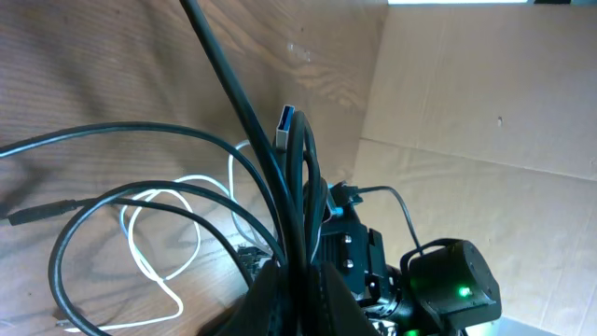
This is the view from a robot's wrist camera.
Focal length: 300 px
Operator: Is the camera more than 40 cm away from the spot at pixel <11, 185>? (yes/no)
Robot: no
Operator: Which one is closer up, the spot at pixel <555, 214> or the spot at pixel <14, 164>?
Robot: Of the spot at pixel <555, 214> and the spot at pixel <14, 164>, the lower depth value goes to the spot at pixel <14, 164>.
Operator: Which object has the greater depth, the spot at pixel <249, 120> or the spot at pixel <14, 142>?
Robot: For the spot at pixel <249, 120> versus the spot at pixel <14, 142>, the deeper object is the spot at pixel <14, 142>.
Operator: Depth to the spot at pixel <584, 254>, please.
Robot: The camera depth at the spot at pixel <584, 254> is 72.7 cm.
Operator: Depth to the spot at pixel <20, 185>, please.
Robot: The picture puts the spot at pixel <20, 185> at a depth of 20.0 cm.
